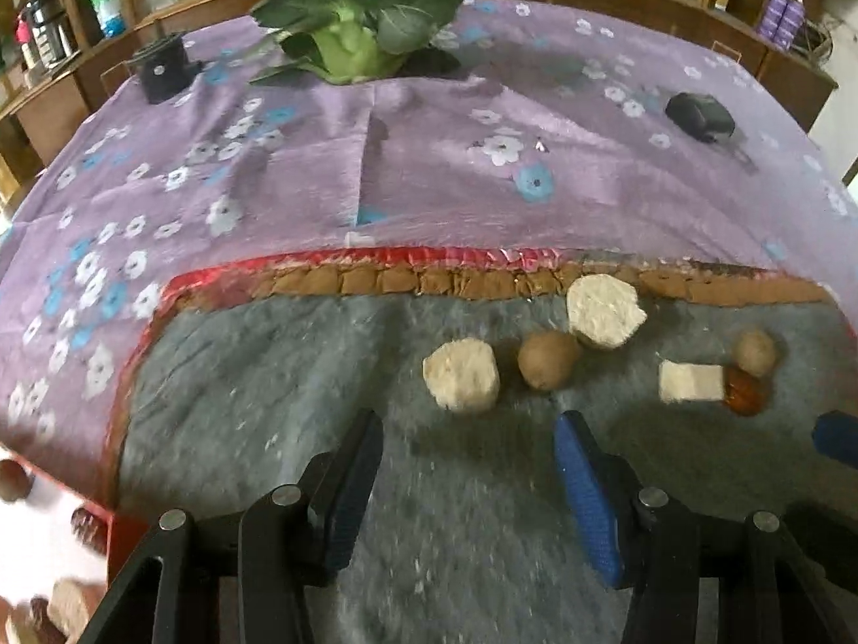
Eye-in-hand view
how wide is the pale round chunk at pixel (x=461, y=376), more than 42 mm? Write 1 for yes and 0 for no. 0
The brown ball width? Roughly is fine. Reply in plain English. Around 20 mm, I'd say.
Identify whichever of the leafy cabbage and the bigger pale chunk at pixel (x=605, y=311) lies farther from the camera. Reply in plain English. The leafy cabbage is further away.
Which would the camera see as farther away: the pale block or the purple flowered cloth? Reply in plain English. The farther one is the purple flowered cloth.
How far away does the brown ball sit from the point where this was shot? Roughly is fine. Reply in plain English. 131 mm.
